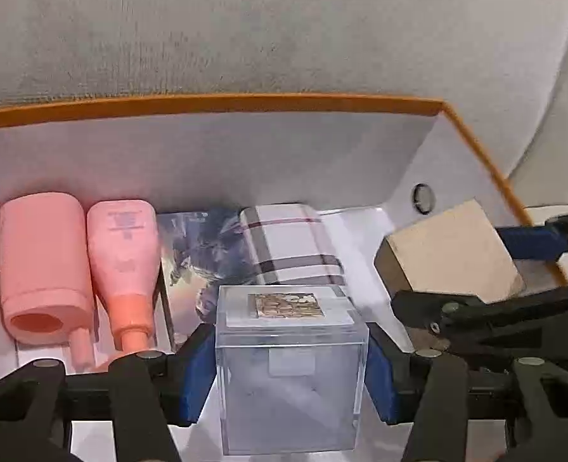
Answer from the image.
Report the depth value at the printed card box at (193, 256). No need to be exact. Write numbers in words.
Eleven inches.

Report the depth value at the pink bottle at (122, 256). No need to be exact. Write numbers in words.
Nine inches.

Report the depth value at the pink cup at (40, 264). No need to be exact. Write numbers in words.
Eight inches.

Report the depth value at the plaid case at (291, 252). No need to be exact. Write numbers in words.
Twelve inches.

